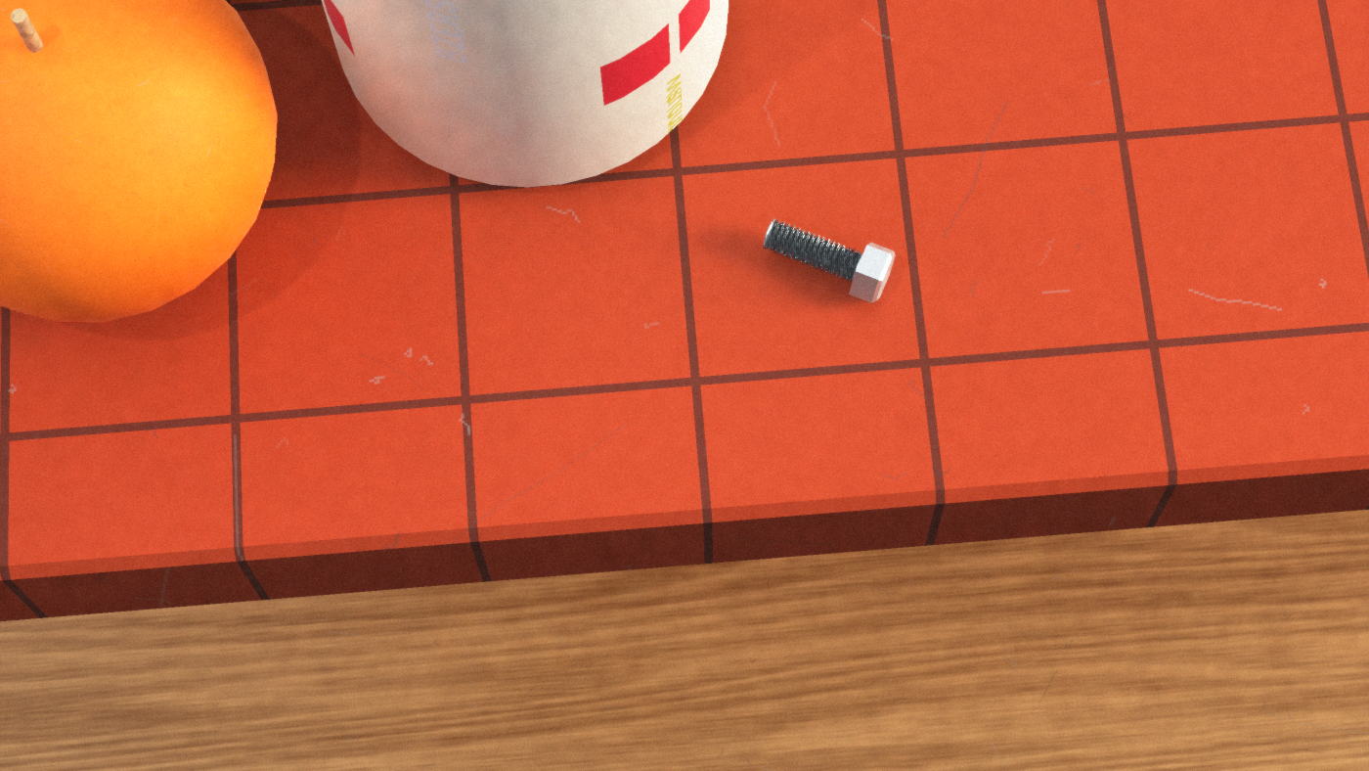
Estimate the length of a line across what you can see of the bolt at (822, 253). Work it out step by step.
Actual span ≈ 2.3 cm
Edge pixels: (767, 232), (887, 278)
Apparent span = √((887 − 767)² + (278 − 232)²) = 129 px
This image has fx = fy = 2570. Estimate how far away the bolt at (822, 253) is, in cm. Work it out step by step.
Depth = focal length × actual span ÷ apparent span = 2570 × 2.3 ÷ 129 = 45.8 cm
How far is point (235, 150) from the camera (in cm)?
42.3
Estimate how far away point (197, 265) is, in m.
0.430
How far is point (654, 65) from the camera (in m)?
0.434
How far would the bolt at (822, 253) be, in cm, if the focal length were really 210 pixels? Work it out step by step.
Depth = focal length × actual span ÷ apparent span = 210 × 2.3 ÷ 129 = 3.7 cm
